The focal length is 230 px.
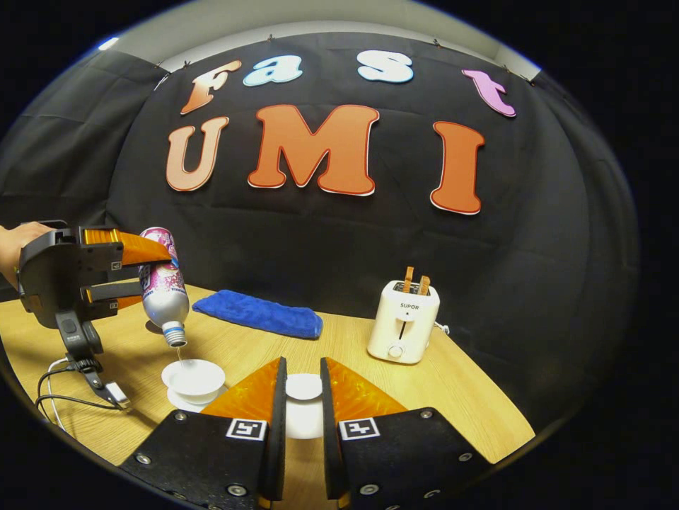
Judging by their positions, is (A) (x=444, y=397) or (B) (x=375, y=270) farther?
(B) (x=375, y=270)

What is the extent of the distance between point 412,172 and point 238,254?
546 millimetres

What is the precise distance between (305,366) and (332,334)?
6.40 inches

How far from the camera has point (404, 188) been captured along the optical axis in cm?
51.3

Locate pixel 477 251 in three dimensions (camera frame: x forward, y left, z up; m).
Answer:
(0.510, -0.362, 0.012)

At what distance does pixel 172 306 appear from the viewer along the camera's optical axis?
19.4cm

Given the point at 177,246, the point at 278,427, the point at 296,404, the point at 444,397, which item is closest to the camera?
the point at 278,427

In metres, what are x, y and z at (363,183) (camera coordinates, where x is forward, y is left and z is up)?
(0.528, -0.063, 0.198)

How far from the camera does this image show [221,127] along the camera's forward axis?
0.551m

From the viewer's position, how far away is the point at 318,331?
49.9 cm

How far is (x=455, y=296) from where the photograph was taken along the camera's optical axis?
548 mm

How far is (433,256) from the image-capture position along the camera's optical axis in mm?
539

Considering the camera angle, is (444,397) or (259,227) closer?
(444,397)

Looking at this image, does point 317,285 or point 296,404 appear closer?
point 296,404

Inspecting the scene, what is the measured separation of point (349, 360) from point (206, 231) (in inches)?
23.08

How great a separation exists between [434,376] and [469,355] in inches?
13.40

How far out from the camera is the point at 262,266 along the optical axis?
620 millimetres

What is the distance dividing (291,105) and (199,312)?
0.714 metres

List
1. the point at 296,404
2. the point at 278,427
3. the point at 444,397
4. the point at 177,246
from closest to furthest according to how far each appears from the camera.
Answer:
the point at 278,427 → the point at 296,404 → the point at 444,397 → the point at 177,246

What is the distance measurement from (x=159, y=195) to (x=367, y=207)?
2.425ft

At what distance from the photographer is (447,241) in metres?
0.523

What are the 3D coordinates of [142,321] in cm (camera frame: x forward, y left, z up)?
(35.0, 44.5, -17.5)

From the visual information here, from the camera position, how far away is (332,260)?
592 mm
